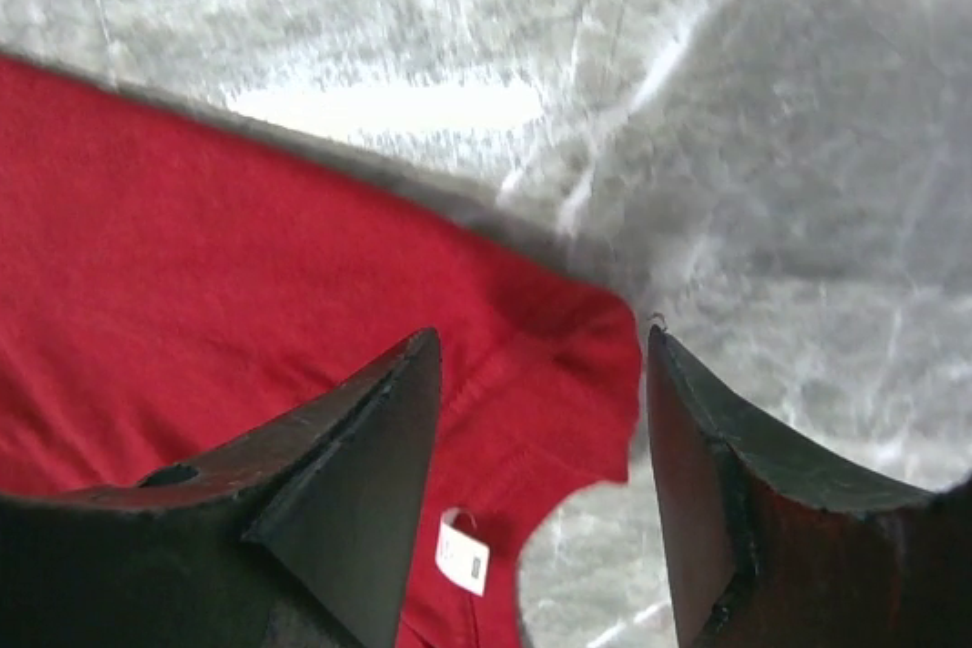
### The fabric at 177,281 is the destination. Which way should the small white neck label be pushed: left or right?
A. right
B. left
B

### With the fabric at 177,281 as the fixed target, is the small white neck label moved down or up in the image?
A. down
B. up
B

